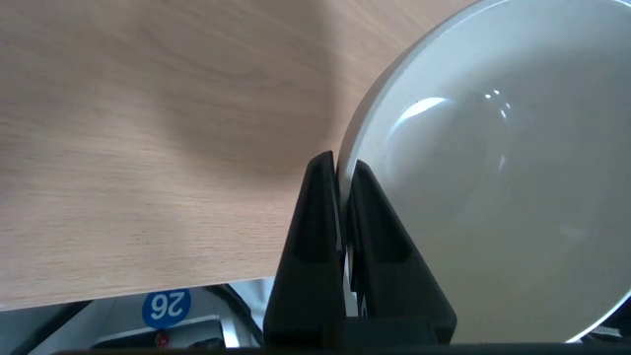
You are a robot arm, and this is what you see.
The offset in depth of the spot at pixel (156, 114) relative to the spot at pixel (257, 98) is -1.2 inches.
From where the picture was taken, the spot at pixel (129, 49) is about 4.6 inches away.
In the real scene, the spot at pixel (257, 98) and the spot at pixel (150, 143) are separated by 2.2 inches, point to point.
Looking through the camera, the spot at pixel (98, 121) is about 4.4 inches away.
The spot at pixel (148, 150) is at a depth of 4.8 inches.
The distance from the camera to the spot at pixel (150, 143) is 4.8 inches.
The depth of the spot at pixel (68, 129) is 4.2 inches.
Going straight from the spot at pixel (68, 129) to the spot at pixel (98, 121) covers 0.4 inches.
